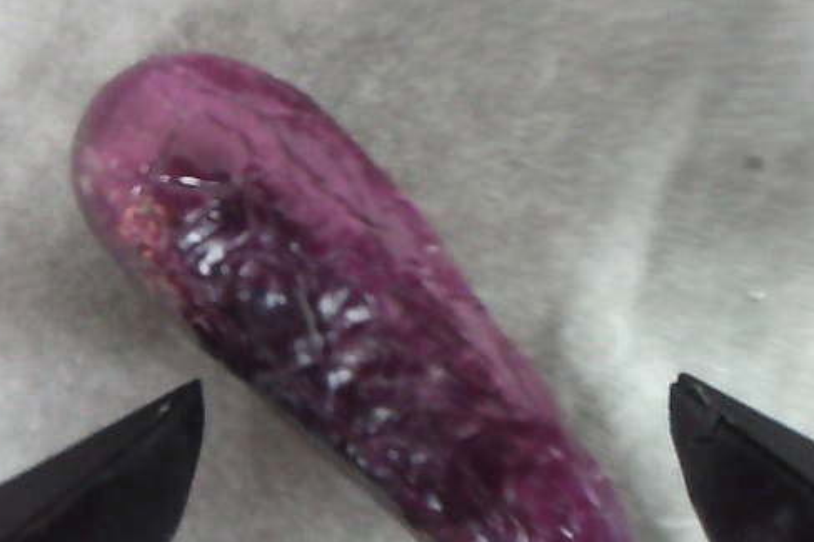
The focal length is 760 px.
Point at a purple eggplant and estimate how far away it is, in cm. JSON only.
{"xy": [221, 185], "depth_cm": 12.0}
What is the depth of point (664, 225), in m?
0.177
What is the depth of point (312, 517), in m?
0.163
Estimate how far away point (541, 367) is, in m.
0.172
